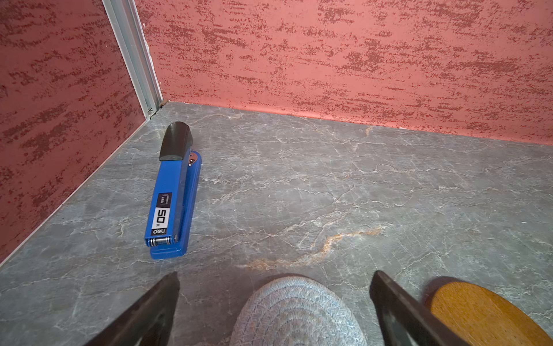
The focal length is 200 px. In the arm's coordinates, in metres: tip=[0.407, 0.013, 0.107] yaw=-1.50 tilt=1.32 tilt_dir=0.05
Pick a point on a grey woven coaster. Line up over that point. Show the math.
Grey woven coaster: pixel (294, 312)
Where the gripper would land: (263, 335)
Offset right in the picture: about 0.027 m
Offset up in the picture: about 0.015 m
Picture right, in the arm's axes = (cos(yaw), sin(yaw)) = (cos(-1.50), sin(-1.50)) = (0.071, -0.997)
Picture up, in the arm's axes = (-sin(yaw), cos(yaw)) = (0.997, 0.071)
Move = offset right * picture right + offset up * picture up = 0.027 * (0.071, -0.997) + 0.015 * (0.997, 0.071) = (0.017, -0.026) m
New position = tip + move = (0.407, 0.013) + (0.017, -0.026) = (0.424, -0.013) m
Length of the move = sqrt(0.017^2 + (-0.026)^2) = 0.031 m
Lined up before moving (within 0.02 m)? 0.031 >= 0.02, so no
